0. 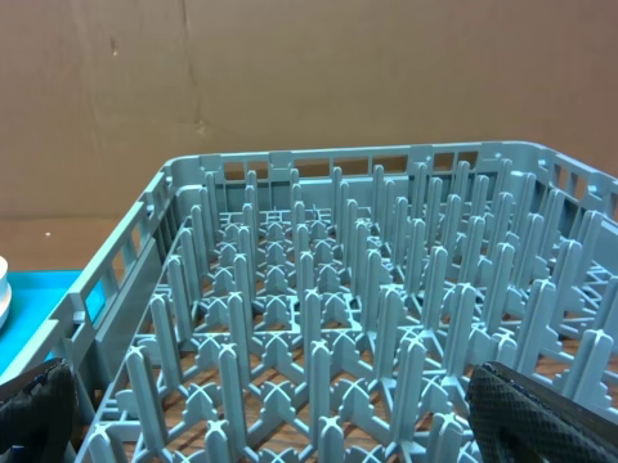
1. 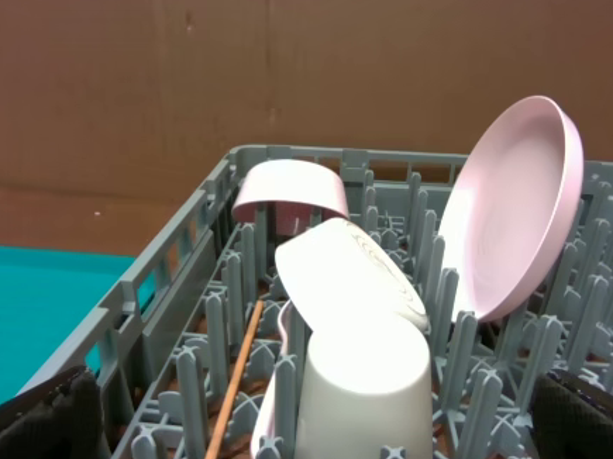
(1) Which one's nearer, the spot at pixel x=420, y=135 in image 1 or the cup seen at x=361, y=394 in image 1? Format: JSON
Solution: {"answer": "cup seen at x=361, y=394 in image 1"}
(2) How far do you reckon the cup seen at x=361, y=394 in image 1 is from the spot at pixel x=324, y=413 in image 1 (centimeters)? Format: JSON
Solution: {"answer_cm": 2.3}
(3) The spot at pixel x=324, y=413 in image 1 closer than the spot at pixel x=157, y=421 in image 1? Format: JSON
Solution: {"answer": true}
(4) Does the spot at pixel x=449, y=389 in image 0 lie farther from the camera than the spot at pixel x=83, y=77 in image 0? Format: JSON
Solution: {"answer": false}
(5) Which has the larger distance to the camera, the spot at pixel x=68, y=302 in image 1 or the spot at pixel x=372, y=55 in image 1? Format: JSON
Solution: {"answer": "spot at pixel x=372, y=55 in image 1"}
